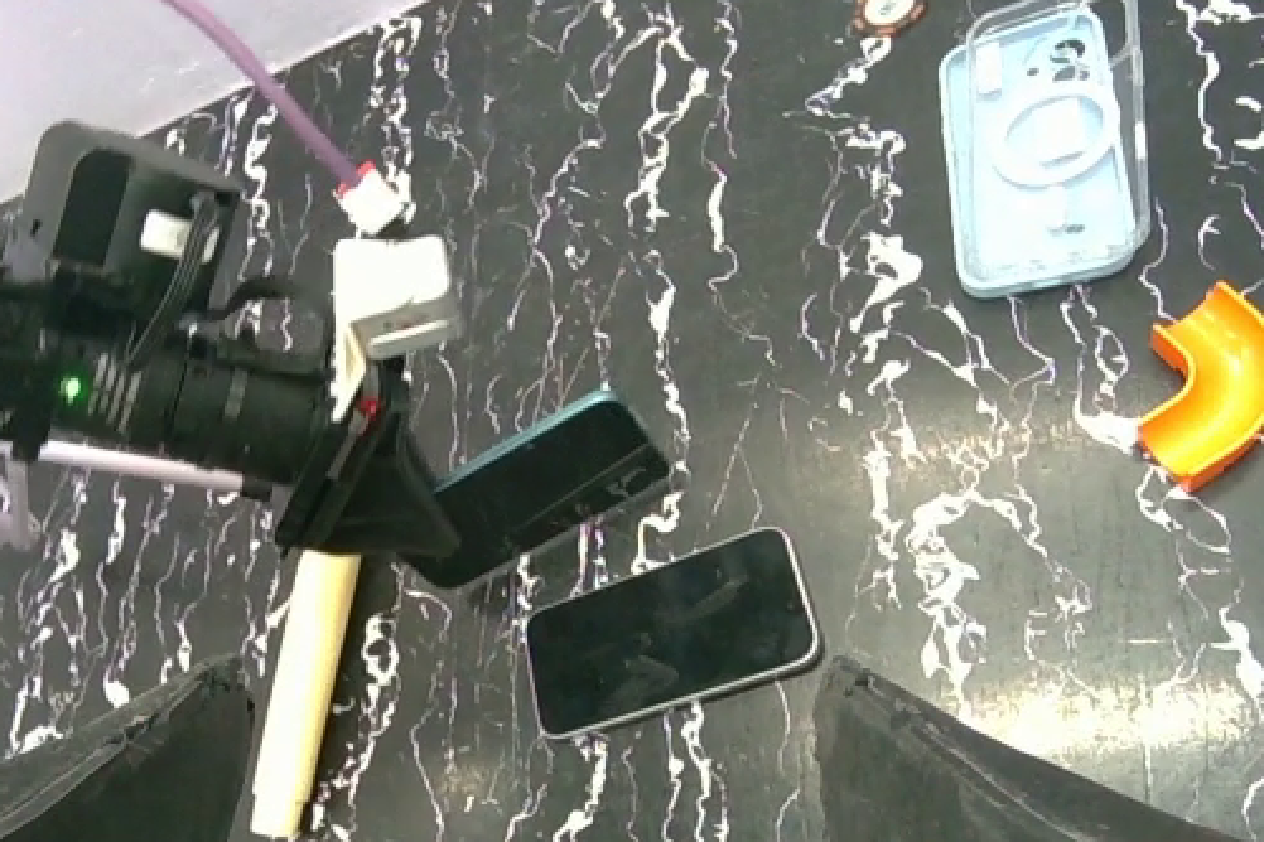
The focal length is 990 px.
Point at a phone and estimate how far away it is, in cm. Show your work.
Location: (715, 623)
Opposite edges: (533, 681), (806, 590)
Apparent size = √((806 - 533)² + (681 - 590)²) = 288 px
Physical size ≈ 14.5 cm
Depth = focal length · physical size / apparent size = 990 · 14.5 / 288 = 49.8 cm
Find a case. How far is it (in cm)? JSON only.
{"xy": [1045, 76], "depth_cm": 49.5}
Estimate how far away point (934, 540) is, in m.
0.448
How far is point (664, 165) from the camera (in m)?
0.596
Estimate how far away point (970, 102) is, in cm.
50.9
